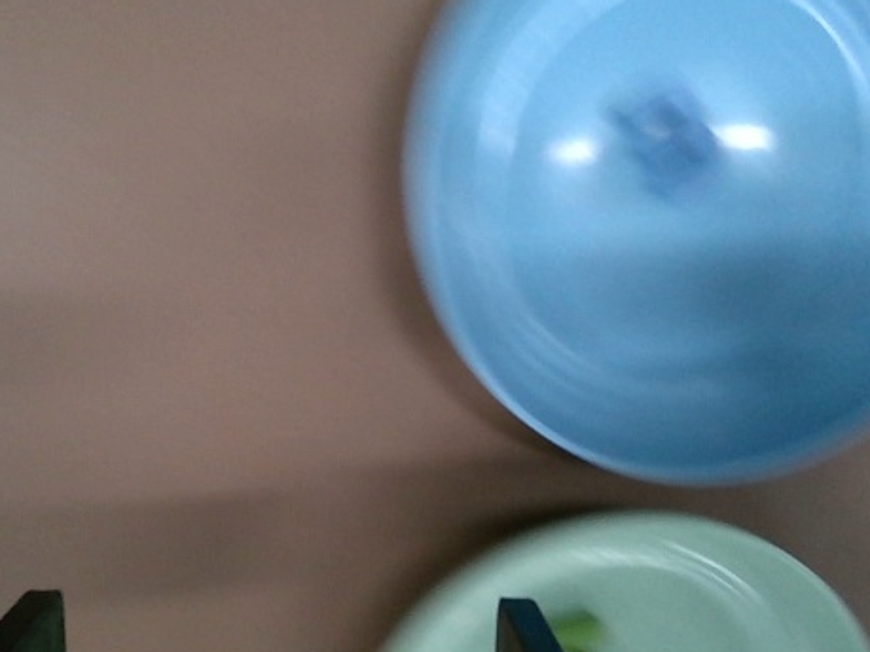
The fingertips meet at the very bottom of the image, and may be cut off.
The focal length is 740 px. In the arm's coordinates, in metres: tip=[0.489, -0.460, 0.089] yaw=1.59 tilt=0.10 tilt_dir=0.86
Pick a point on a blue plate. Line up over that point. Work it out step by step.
Blue plate: pixel (670, 129)
Going straight down, the gripper lands at: (278, 493)
Error right in the picture ~ 0.134 m
Error up in the picture ~ 0.121 m
Picture right, in the arm's axes = (cos(yaw), sin(yaw)) = (cos(1.59), sin(1.59)) = (-0.019, 1.000)
Picture up, in the arm's axes = (-sin(yaw), cos(yaw)) = (-1.000, -0.019)
Move = error right * picture right + error up * picture up = 0.134 * (-0.019, 1.000) + 0.121 * (-1.000, -0.019) = (-0.124, 0.132) m
Goal = tip + move = (0.489, -0.460) + (-0.124, 0.132) = (0.365, -0.328) m
Length of the move = sqrt((-0.124)**2 + 0.132**2) = 0.181 m
Lined up before moving (within 0.02 m)? 0.181 >= 0.02, so no
